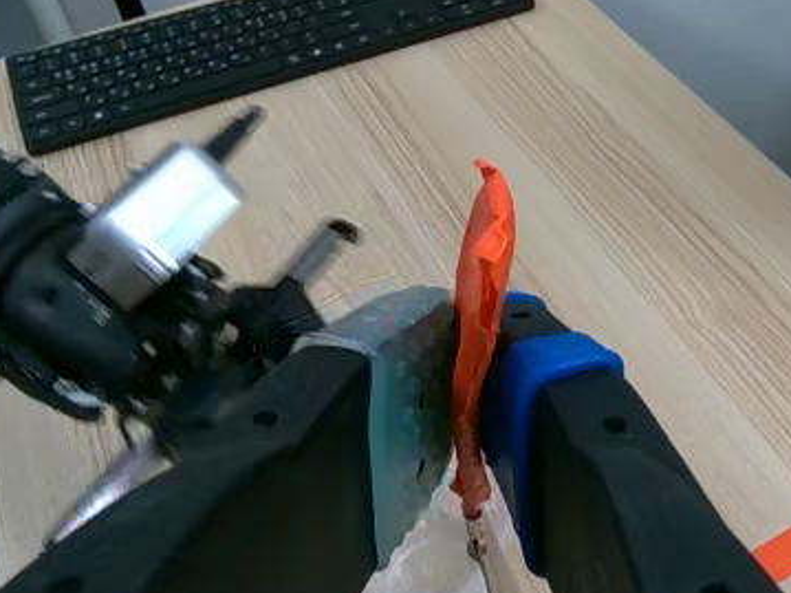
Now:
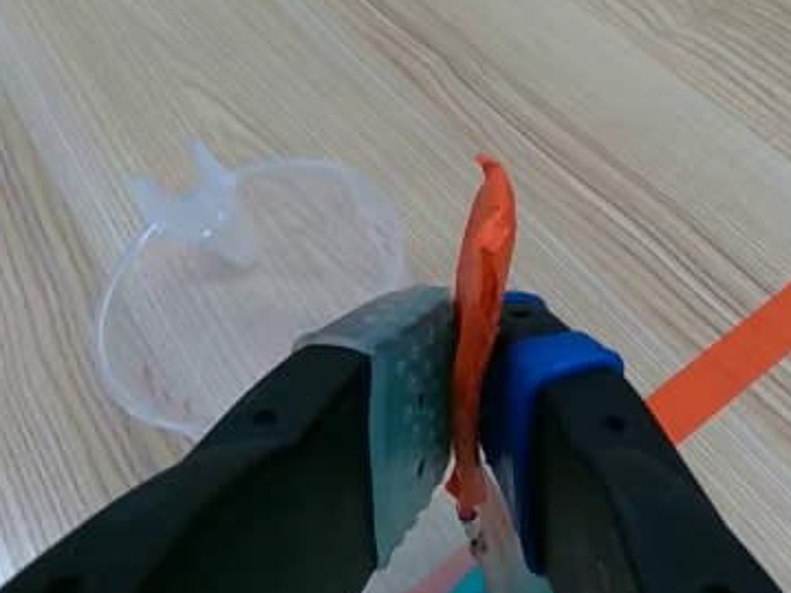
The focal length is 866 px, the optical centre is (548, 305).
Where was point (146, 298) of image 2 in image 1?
hidden
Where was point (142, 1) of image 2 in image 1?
[290, 195]
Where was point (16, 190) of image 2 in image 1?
hidden
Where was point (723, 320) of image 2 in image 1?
hidden
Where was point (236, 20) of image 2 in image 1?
[366, 232]
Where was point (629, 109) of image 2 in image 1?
[661, 381]
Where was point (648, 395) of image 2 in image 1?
out of view
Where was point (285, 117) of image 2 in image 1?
hidden
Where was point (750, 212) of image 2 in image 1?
[738, 484]
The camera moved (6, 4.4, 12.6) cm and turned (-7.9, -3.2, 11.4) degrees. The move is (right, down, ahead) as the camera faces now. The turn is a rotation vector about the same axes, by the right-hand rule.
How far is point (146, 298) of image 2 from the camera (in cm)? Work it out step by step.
Match in image 1: hidden, so can't triangulate
Depth: about 36.9 cm
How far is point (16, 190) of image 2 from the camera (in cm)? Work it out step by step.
Match in image 1: hidden, so can't triangulate
Depth: about 41.8 cm
